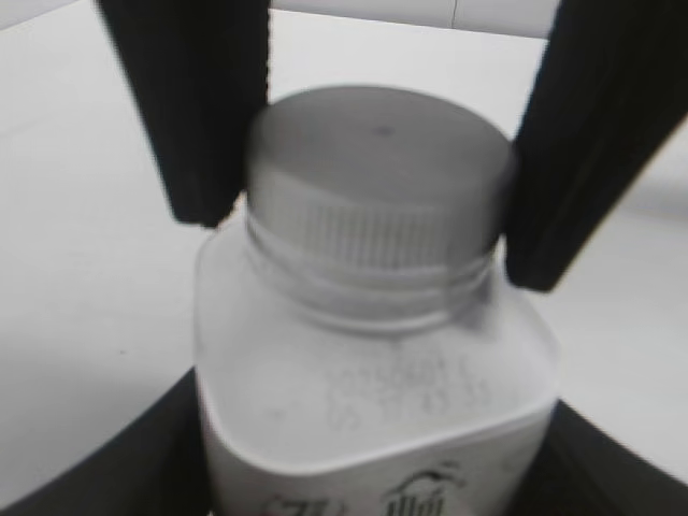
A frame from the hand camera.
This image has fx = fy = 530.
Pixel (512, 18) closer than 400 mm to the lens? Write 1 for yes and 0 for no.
0

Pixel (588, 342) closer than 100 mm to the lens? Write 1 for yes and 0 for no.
0

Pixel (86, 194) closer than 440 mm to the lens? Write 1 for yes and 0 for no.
1

